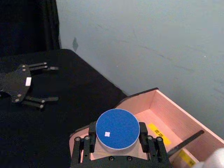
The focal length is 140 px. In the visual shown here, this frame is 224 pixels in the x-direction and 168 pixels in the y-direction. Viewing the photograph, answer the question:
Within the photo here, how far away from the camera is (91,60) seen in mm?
628

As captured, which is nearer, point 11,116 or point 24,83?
point 24,83

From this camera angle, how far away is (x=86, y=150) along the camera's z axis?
123 millimetres

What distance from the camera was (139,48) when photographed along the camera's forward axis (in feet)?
1.250

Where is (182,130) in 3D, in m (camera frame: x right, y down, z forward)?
(0.129, 0.083, 0.245)

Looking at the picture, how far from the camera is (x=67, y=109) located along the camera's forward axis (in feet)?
1.319

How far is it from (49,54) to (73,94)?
1.178ft

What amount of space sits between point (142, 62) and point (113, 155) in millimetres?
316

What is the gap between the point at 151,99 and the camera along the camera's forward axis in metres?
0.296

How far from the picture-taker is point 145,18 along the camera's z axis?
339 millimetres

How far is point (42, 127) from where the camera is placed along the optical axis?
343 mm

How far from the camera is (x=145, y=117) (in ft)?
0.950

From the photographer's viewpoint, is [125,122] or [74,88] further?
[74,88]

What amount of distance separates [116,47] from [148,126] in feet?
0.930

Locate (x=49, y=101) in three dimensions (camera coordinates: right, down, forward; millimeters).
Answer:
(-117, 34, 262)

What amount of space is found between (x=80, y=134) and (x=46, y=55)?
0.567 metres
